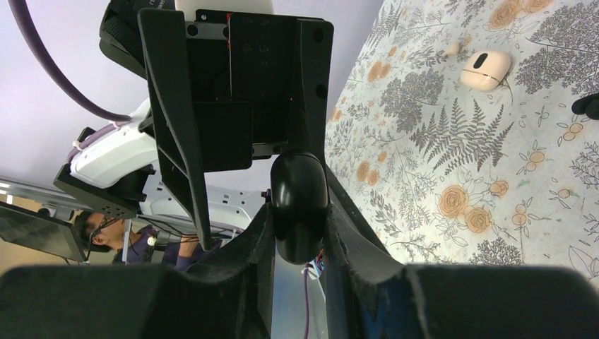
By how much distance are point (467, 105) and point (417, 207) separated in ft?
0.470

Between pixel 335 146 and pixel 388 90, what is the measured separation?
0.183 meters

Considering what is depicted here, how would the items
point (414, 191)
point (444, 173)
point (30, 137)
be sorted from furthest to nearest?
point (30, 137)
point (414, 191)
point (444, 173)

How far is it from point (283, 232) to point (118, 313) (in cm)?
10.2

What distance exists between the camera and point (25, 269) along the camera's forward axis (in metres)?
0.034

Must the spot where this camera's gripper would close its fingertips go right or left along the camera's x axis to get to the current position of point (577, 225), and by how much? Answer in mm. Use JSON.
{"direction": "right", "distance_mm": 221}

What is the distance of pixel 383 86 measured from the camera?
1.898 feet

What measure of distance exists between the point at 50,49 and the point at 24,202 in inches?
14.85

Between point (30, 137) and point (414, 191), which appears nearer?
point (414, 191)

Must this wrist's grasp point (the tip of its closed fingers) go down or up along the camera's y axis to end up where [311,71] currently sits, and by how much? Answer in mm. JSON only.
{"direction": "up", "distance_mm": 78}

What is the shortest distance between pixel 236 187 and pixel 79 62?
18.02 inches

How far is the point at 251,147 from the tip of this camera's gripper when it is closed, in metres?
0.081

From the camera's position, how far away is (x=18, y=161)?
0.712 m

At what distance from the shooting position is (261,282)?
0.275 feet

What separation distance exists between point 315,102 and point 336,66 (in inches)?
25.23

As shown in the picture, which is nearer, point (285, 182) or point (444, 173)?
point (285, 182)

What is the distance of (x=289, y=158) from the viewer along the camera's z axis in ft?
0.421

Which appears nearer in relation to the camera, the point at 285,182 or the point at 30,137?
the point at 285,182

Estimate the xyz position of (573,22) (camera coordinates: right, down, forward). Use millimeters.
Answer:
(260, -143, 289)

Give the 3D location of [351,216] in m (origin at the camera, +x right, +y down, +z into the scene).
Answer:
(0.089, 0.079, 0.553)

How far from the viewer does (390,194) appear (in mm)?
466

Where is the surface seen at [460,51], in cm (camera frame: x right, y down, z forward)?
(21.8, -16.7, 41.7)

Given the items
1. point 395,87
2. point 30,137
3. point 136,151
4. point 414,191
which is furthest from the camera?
point 30,137

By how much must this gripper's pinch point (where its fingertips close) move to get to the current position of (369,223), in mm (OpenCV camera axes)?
(109, 64, 345)

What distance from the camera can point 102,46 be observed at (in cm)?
24.2

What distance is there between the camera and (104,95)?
690 mm

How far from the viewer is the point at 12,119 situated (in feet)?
2.198
